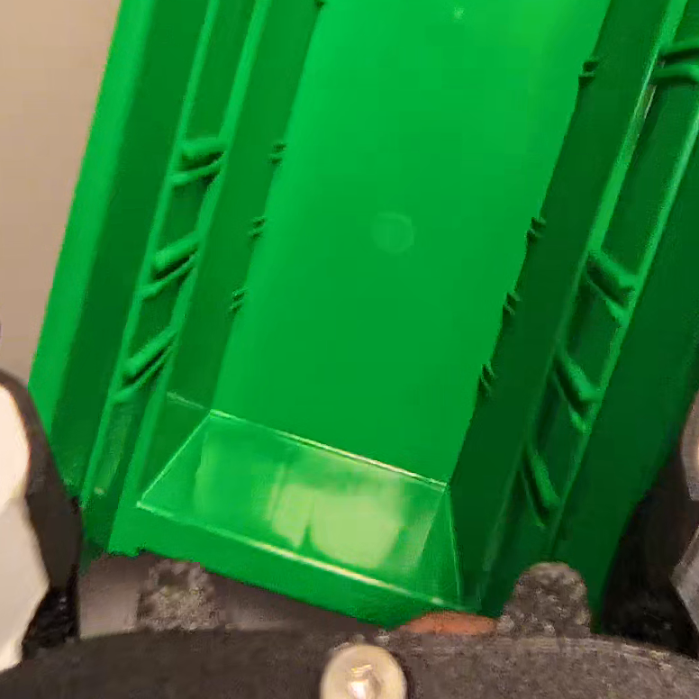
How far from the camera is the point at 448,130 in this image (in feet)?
0.587

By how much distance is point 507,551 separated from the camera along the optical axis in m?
0.171

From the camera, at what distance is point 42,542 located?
7.7 cm

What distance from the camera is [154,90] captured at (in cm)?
11.3

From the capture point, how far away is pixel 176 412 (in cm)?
18.3

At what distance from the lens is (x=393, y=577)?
18.9 cm

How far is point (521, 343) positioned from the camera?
178mm
